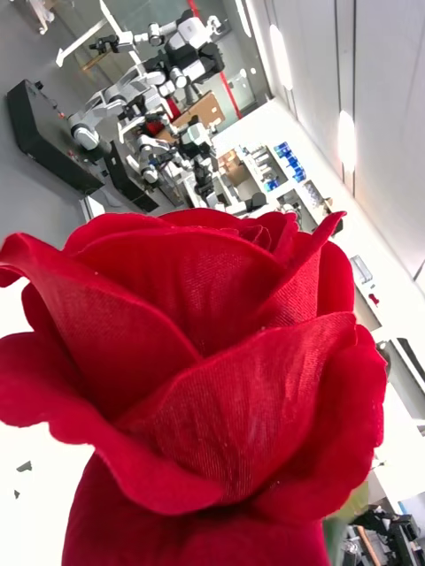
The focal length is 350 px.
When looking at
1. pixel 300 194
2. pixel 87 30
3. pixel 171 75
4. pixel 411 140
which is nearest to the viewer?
pixel 171 75

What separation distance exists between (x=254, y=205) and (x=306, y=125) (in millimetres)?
4729

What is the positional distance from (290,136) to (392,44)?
9.939ft

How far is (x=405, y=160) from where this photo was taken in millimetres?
4083

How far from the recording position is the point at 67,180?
8.488 feet

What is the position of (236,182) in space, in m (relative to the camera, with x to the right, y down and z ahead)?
(0.498, -1.919, 6.608)

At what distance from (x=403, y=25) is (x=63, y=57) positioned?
3657mm

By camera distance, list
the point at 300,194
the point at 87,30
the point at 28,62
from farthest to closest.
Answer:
1. the point at 300,194
2. the point at 87,30
3. the point at 28,62

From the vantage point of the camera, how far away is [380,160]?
458.5cm

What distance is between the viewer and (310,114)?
585.8 centimetres

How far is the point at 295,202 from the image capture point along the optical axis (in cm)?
622.1

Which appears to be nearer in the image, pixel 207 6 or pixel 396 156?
pixel 396 156

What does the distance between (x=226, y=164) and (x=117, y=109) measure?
4453 millimetres

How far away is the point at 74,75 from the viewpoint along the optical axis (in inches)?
164.81

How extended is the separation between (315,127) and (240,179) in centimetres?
156.5

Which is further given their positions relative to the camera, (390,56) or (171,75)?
(390,56)

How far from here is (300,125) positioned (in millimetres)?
6315

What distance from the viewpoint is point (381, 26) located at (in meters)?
3.366

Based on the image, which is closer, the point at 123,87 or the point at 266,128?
the point at 123,87

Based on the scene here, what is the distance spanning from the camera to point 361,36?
3.688m

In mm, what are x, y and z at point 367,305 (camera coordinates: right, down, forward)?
(2500, 356, 5503)

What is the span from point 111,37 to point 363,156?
148.08 inches

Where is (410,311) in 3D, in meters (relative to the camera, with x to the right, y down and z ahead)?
(3.034, 0.435, 5.240)
